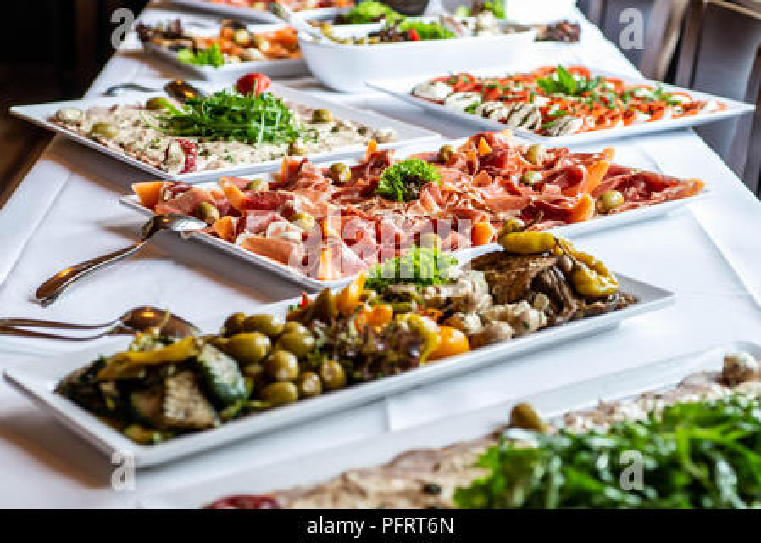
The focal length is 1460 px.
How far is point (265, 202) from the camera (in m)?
1.33
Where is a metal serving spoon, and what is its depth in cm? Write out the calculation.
Position in the image: (116, 257)
Edges: (36, 296), (194, 218)
Size in the image = √((194 - 36)² + (296 - 218)²) = 176 px
Real size ≈ 14.2 cm
Depth = focal length · real size / size in the image = 1460 · 14.2 / 176 = 117.8 cm
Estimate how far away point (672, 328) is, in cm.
113.4
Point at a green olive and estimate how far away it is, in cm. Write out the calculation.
Position in the image: (248, 347)
Edges: (226, 348), (272, 347)
Size in the image = √((272 - 226)² + (348 - 347)²) = 46 px
Real size ≈ 3.0 cm
Depth = focal length · real size / size in the image = 1460 · 3.0 / 46 = 95.2 cm
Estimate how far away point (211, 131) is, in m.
1.63
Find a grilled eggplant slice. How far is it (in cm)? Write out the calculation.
Position in the image: (222, 375)
Edges: (204, 347), (238, 401)
Size in the image = √((238 - 204)² + (401 - 347)²) = 64 px
Real size ≈ 4.1 cm
Depth = focal length · real size / size in the image = 1460 · 4.1 / 64 = 93.5 cm
